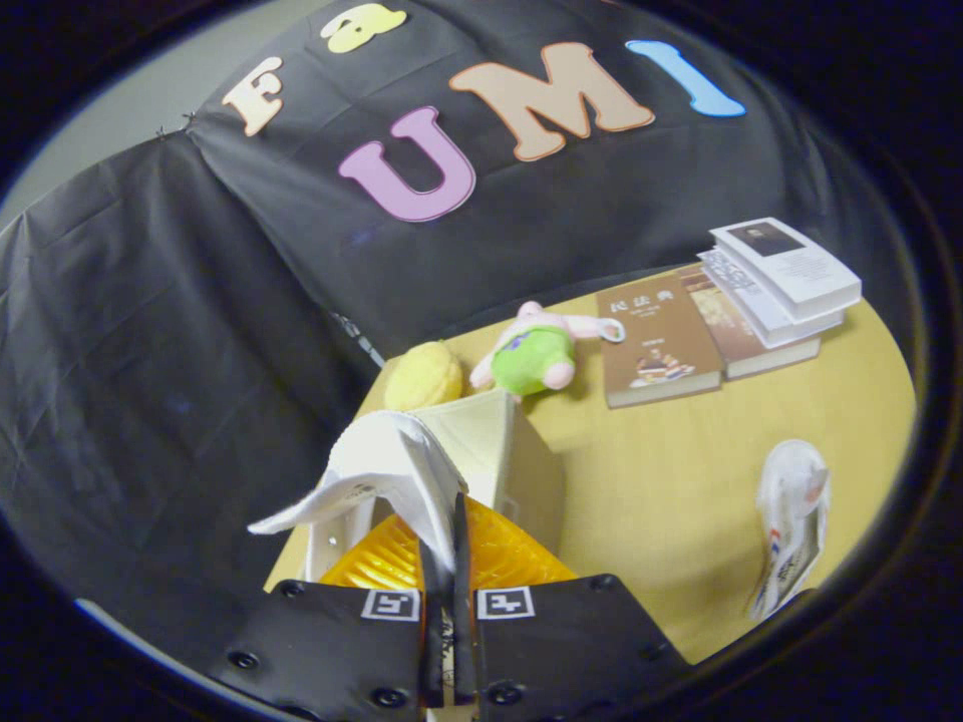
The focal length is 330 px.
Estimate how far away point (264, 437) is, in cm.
73.5
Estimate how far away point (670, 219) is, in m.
0.547
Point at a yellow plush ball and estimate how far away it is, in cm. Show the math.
Position in the image: (422, 377)
Edges: (387, 382), (461, 367)
Apparent size = sqrt((461 - 387)^2 + (382 - 367)^2) = 76 px
Real size: about 15.3 cm
Distance = focal length * real size / apparent size = 330 * 15.3 / 76 = 66.4 cm
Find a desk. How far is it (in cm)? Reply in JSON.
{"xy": [680, 471], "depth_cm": 29.0}
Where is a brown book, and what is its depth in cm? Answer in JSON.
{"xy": [659, 341], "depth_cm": 40.5}
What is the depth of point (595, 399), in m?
0.442
